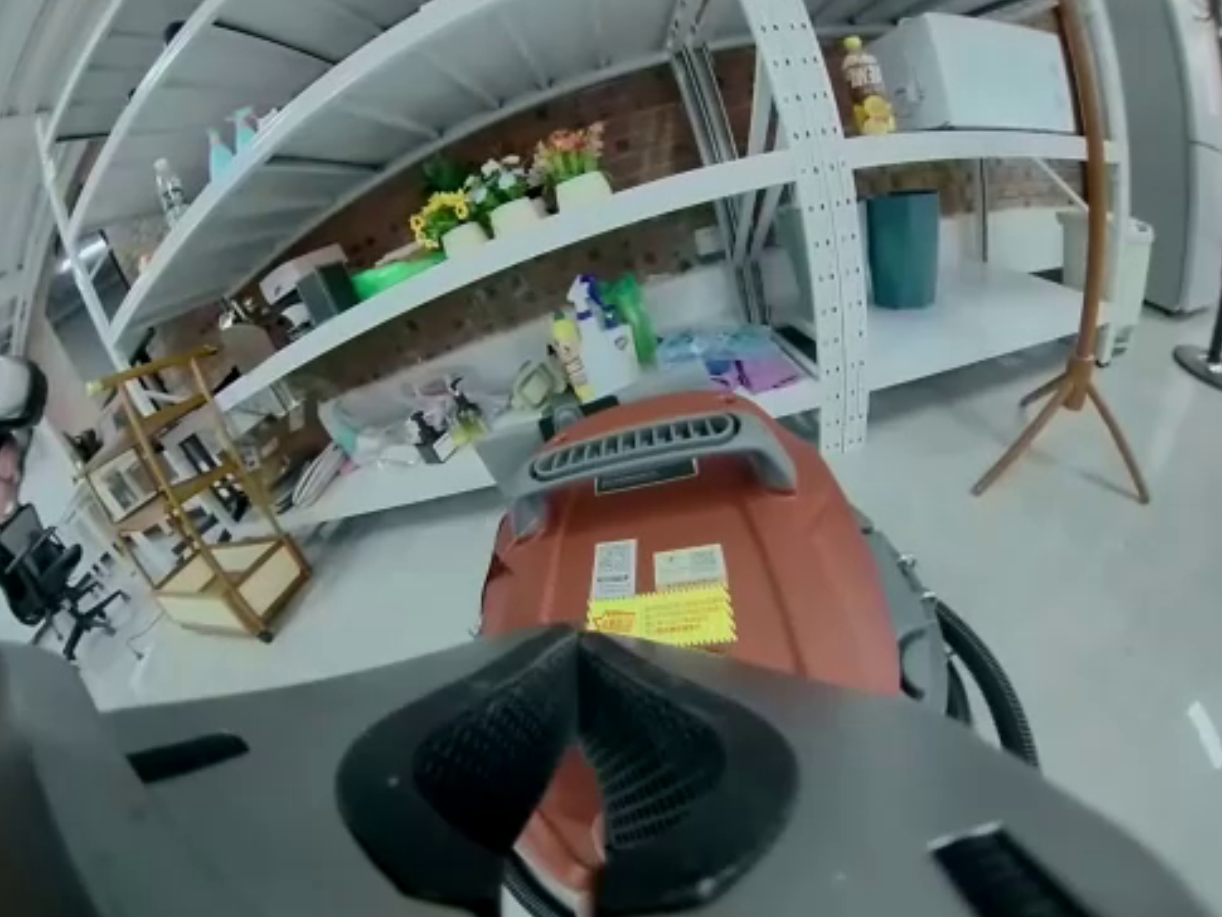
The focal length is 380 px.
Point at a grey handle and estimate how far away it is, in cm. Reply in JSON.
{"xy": [636, 452], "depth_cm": 17.5}
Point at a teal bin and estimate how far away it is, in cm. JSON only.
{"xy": [905, 225], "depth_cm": 67.1}
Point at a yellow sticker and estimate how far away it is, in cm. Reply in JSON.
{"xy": [686, 618], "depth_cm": 14.8}
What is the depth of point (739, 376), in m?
0.759
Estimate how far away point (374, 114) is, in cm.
63.7
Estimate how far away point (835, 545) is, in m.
0.151
